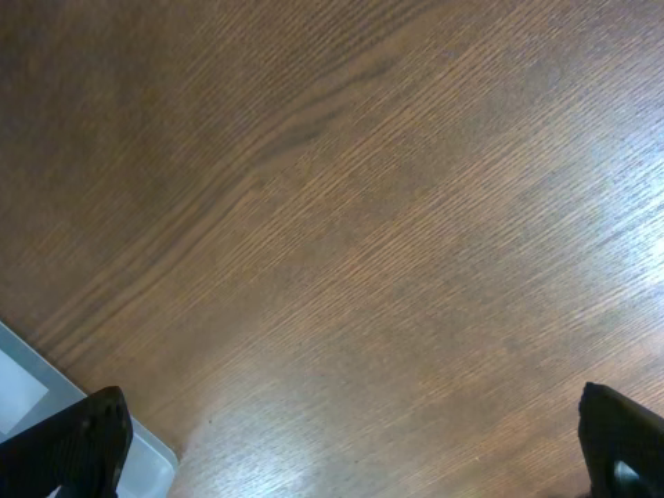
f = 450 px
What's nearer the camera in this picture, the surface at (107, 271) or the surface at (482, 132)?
Closer: the surface at (482, 132)
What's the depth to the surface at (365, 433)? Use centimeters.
I'd say 32.0 cm.
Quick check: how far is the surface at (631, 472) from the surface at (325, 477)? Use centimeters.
Roughly 30.6 cm in a straight line.
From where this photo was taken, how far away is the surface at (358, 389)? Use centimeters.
Somewhere near 30.8 cm.
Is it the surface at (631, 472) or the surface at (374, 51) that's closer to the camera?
The surface at (631, 472) is closer.
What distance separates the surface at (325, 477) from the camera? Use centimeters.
That's 34.0 cm.
